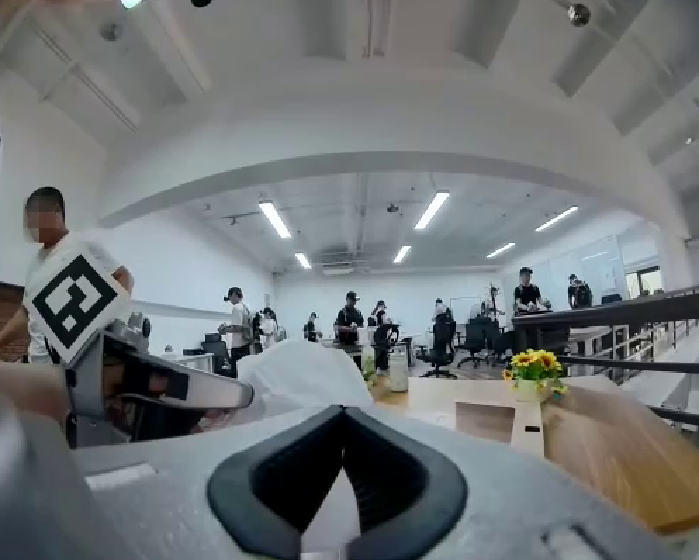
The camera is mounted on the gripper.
Depth reading at the surface at 377,245, in m? A rough figure will do. Number only. 6.2
Which one's further back, the surface at 318,141 or the surface at 349,268? surface at 349,268
please estimate depth for the surface at 182,331
Use m. A rough figure will do. Number only. 2.9
Depth to the surface at 440,346, please. Use m. A rough figure will do. Number only. 3.1
Where along the depth axis is the surface at 428,272, counting from the camera, in m? A rough figure will do. Number only. 6.1
the camera and the surface at 350,120 less than 3 meters apart? Answer yes or no. Yes.
The surface at 349,268 and the surface at 318,141: distance, in m? A rough figure will do. Number only. 4.8
